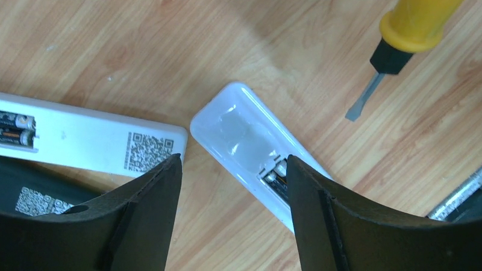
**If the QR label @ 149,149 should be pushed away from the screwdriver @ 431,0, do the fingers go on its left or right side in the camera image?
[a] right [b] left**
a

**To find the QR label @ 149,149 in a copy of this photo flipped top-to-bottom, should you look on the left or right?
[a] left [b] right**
a

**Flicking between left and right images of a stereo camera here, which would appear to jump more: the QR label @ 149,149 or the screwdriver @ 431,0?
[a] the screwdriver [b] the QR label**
a

